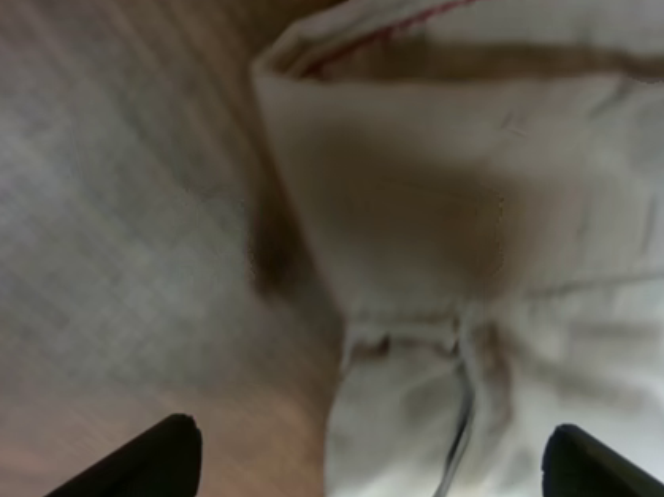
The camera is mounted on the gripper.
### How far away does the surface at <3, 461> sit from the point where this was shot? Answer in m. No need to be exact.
About 0.15 m.

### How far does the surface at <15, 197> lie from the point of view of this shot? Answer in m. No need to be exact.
About 0.11 m.

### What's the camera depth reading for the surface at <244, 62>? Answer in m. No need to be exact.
About 0.10 m.

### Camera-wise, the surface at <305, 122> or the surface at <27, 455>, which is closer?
The surface at <305, 122>.

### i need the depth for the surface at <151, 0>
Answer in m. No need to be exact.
About 0.09 m.

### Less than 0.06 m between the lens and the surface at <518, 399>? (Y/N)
N.

